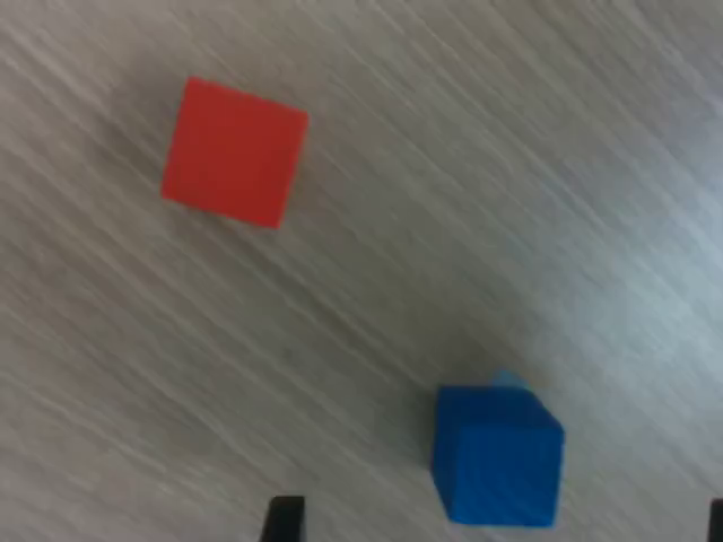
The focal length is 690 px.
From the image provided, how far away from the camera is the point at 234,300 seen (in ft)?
0.573

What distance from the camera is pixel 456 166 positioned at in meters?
0.173

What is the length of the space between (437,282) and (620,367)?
2.18 inches

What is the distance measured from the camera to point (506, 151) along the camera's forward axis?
0.173 m

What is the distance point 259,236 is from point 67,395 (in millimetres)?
63

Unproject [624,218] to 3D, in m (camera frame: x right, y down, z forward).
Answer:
(0.068, -0.014, 0.178)

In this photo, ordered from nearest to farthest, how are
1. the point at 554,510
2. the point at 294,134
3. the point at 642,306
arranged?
the point at 294,134
the point at 554,510
the point at 642,306

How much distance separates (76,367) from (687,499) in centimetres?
16.9

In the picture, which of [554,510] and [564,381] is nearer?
[554,510]

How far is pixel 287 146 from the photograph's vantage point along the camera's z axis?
0.469 ft

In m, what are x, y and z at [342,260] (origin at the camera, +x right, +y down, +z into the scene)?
(-0.004, -0.003, 0.175)

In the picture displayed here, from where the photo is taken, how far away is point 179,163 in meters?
0.142

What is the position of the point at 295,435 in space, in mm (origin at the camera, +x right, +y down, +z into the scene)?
(-17, 43, 183)

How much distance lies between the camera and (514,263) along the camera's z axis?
0.586 feet

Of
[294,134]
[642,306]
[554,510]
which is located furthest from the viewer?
[642,306]

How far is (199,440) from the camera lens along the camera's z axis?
0.181 metres

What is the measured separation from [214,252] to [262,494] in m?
0.066

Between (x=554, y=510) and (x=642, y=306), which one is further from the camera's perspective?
(x=642, y=306)

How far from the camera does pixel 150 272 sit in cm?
17.2

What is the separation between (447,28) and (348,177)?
42mm

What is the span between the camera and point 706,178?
0.178 meters

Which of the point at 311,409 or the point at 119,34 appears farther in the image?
the point at 311,409

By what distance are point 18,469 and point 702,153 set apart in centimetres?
19.2
